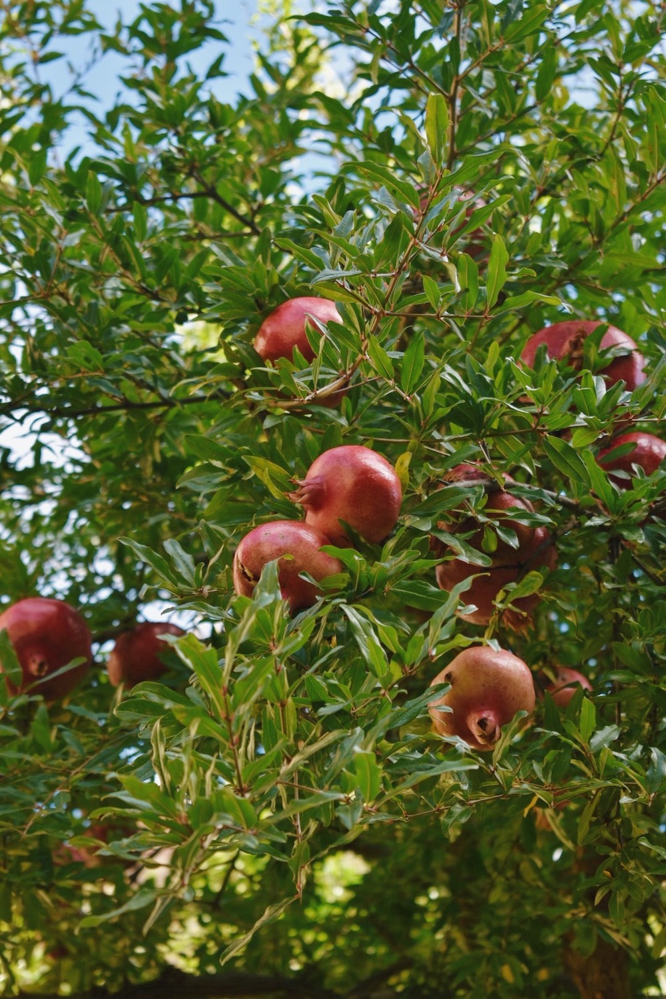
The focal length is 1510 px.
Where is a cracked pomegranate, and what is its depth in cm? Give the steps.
Position in the image: (573, 349)
Edge pixels: (531, 335), (644, 363)
Apparent size = √((644 - 531)² + (363 - 335)²) = 116 px
Real size ≈ 10.1 cm
Distance = focal length · real size / apparent size = 1510 · 10.1 / 116 = 131.5 cm
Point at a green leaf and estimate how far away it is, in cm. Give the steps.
Position in the image: (255, 929)
Edge pixels: (219, 963), (295, 895)
Apparent size = √((295 - 219)² + (963 - 895)²) = 102 px
Real size ≈ 6.3 cm
Distance = focal length · real size / apparent size = 1510 · 6.3 / 102 = 93.3 cm
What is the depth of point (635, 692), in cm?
116.5
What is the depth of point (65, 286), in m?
1.429
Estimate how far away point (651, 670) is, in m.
1.166
